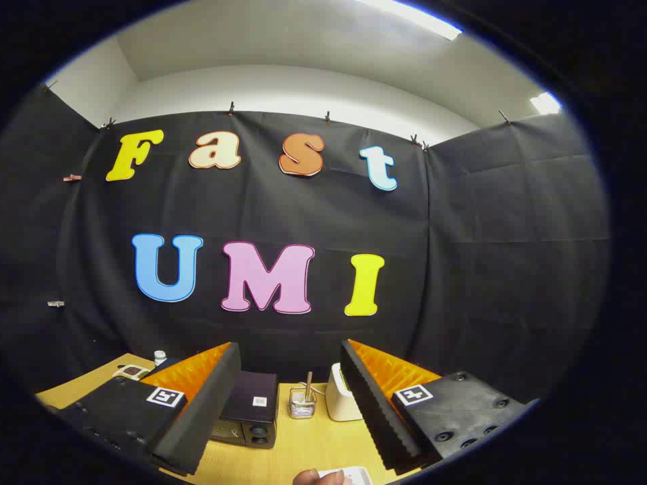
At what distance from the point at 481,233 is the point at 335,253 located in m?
0.725

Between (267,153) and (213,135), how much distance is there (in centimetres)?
29.9

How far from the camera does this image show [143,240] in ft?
2.324

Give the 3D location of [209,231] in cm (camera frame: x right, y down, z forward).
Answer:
(-44.7, -5.5, 79.4)

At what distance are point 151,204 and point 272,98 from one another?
949 mm

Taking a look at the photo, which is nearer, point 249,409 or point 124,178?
point 249,409

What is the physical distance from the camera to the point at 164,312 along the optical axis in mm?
702

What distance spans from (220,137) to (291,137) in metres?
0.342

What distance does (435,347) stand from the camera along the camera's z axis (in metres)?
0.866

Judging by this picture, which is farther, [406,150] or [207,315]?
[406,150]

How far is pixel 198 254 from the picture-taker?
30.38 inches

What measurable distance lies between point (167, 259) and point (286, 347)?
0.653 meters

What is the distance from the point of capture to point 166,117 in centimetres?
78.7

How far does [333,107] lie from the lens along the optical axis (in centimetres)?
109.2

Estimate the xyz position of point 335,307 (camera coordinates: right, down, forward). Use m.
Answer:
(0.054, 0.307, 0.879)

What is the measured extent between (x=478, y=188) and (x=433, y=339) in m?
0.885

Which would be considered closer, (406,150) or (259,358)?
(259,358)

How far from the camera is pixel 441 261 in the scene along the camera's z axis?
99.0 cm

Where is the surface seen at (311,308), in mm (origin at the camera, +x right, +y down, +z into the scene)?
(-43, 304, 855)

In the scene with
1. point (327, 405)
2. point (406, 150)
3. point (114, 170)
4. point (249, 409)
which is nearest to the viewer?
point (249, 409)

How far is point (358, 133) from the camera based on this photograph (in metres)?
1.059

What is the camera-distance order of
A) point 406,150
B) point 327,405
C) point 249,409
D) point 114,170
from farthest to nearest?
point 406,150 > point 114,170 > point 327,405 > point 249,409

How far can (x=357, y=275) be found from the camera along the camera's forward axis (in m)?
0.923
